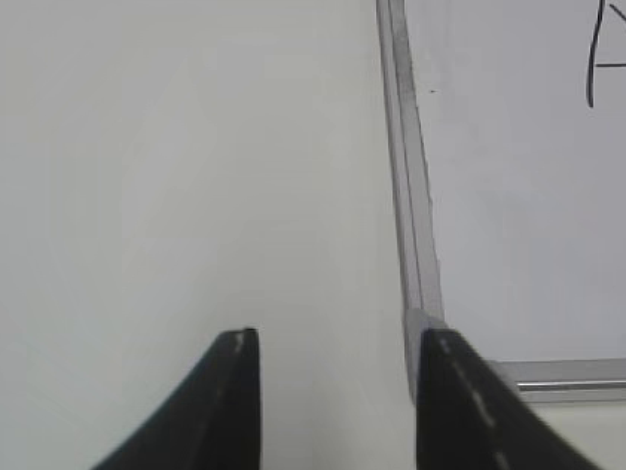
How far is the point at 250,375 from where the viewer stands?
10.7cm

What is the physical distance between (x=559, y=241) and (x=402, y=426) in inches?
5.24

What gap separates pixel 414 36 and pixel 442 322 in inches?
8.64

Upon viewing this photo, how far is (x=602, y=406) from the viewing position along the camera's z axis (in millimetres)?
353

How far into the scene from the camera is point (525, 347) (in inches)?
14.35

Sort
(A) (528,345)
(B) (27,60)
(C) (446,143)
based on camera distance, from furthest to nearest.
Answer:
1. (B) (27,60)
2. (C) (446,143)
3. (A) (528,345)

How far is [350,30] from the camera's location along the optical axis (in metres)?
0.514

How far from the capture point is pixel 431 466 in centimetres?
10.9

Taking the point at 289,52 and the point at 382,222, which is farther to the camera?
the point at 289,52

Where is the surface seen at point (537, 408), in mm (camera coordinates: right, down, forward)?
(107, 82, 355)

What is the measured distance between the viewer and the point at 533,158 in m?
0.430

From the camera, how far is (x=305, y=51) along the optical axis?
1.659ft

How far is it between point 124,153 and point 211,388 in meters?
0.390

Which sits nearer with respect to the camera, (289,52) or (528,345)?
(528,345)

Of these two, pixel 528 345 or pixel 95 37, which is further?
pixel 95 37

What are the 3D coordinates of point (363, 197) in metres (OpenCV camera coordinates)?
(0.030, -0.022, 0.430)

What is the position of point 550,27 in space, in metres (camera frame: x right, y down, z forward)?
(0.162, -0.141, 0.492)

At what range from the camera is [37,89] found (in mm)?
505

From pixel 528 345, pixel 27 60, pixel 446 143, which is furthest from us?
pixel 27 60

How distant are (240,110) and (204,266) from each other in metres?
0.121

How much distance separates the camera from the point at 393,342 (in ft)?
1.239

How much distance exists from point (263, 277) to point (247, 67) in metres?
0.170

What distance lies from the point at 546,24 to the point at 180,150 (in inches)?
10.28
